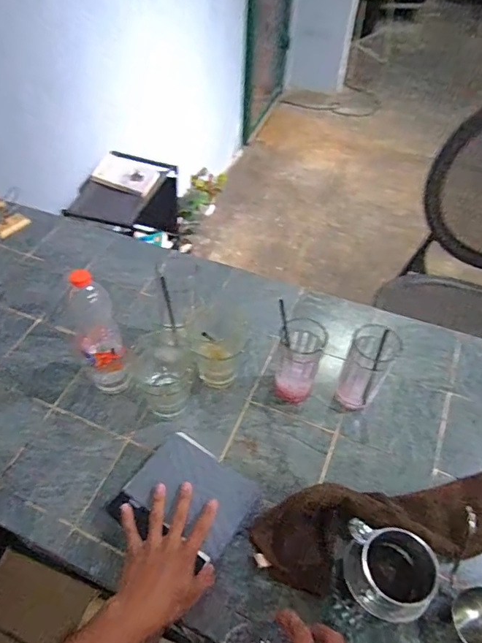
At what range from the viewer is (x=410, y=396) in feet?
2.439

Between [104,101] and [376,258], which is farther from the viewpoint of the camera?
[376,258]

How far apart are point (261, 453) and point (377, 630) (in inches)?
10.66

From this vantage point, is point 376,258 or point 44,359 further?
point 376,258

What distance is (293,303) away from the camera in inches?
35.33

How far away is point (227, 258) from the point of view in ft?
8.875

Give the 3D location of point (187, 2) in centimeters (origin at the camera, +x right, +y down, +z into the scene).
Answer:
(-26.7, -146.7, 216.9)

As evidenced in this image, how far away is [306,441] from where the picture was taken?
0.687 m

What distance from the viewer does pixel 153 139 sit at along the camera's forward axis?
2.288m

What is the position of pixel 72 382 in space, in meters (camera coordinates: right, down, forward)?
(-0.302, 0.111, 0.738)

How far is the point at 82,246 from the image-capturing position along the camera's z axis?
0.992m

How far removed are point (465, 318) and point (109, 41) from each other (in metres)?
1.691

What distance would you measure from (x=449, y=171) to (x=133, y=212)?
0.994 metres

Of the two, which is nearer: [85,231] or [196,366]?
[196,366]

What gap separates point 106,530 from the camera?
58.2 centimetres

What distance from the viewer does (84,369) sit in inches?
29.86

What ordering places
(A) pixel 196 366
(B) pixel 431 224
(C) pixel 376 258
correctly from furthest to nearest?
(C) pixel 376 258, (B) pixel 431 224, (A) pixel 196 366

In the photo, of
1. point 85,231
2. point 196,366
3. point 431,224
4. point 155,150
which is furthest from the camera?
point 155,150

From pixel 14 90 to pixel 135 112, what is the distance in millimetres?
689

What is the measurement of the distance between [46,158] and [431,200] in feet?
4.726

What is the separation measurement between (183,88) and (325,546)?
2.381m

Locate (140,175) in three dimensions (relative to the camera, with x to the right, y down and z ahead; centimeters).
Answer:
(-38.4, -53.4, 165.2)

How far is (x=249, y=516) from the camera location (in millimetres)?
590
